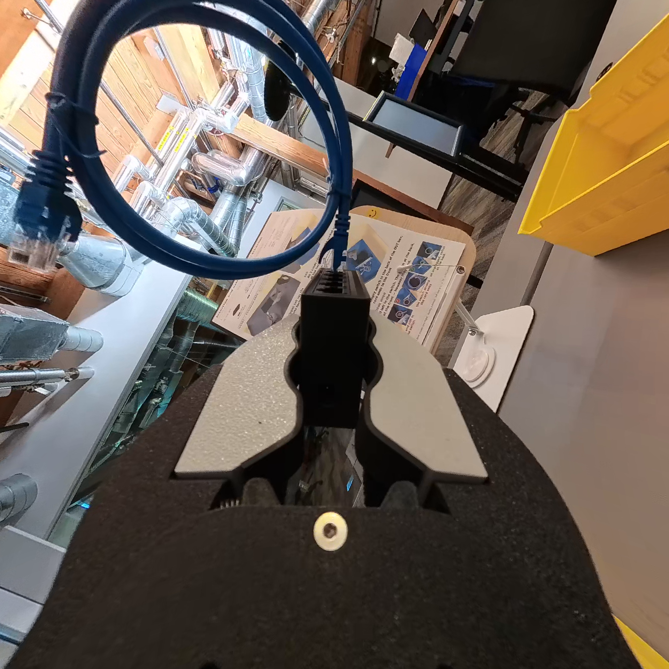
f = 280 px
Query: Give me the range from the camera to pixel 466,337. Report lengths in m.
Result: Roughly 0.587 metres from the viewpoint.
Query: What's the range from the camera to pixel 556,251 (m)?
Result: Its depth is about 0.453 metres.
Query: which one is more distant pixel 389,227 or pixel 121,214
Result: Pixel 389,227 is deeper.
Query: Please tell me the depth of pixel 127,248 as seen from the camera. Report lengths in m.
Result: Pixel 127,248 sits about 2.418 metres away.
Query: So how far away from us is pixel 24,540 in this picture (m)?
Result: Somewhere near 2.274 metres.
Query: How far off is pixel 63,372 from whoever took this picture (m)?
Result: Roughly 2.240 metres from the viewpoint.
Query: For the log: distance between pixel 556,251 and pixel 466,337 (m)?
Result: Estimated: 0.211 metres.
